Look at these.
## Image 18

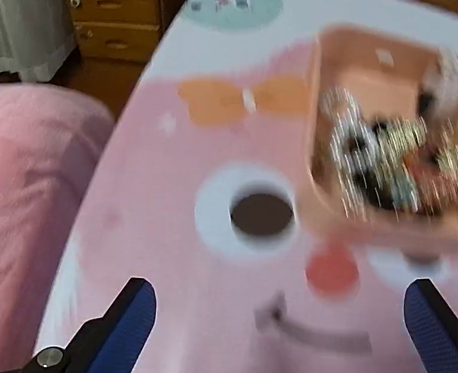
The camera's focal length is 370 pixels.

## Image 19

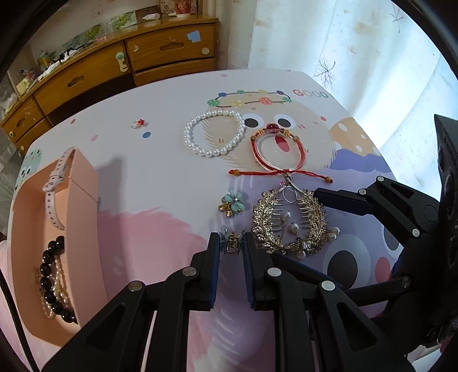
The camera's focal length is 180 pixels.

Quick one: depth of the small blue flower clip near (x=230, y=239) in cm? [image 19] 13.7
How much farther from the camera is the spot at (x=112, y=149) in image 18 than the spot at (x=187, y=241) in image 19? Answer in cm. 12.2
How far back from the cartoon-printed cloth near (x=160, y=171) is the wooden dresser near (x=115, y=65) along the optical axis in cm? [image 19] 26.1
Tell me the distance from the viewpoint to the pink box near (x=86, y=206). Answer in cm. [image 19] 12.3
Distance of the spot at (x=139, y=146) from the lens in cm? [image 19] 18.0
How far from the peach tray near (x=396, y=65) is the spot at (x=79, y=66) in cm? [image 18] 122.8
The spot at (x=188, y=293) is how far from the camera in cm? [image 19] 7.0
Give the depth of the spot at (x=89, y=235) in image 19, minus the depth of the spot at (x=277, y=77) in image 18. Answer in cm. -18.1
